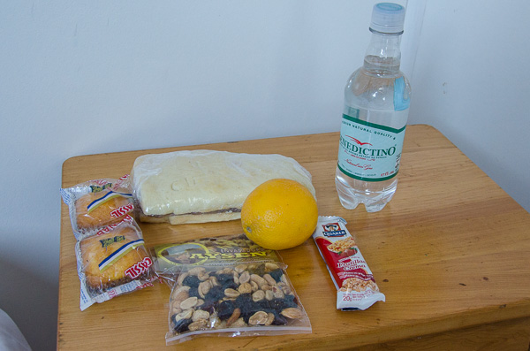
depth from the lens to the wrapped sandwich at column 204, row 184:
26.6 in
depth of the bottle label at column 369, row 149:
25.5 in
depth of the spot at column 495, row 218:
27.0 in
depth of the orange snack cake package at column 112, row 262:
23.1 in
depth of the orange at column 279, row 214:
23.9 in
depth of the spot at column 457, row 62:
33.8 in
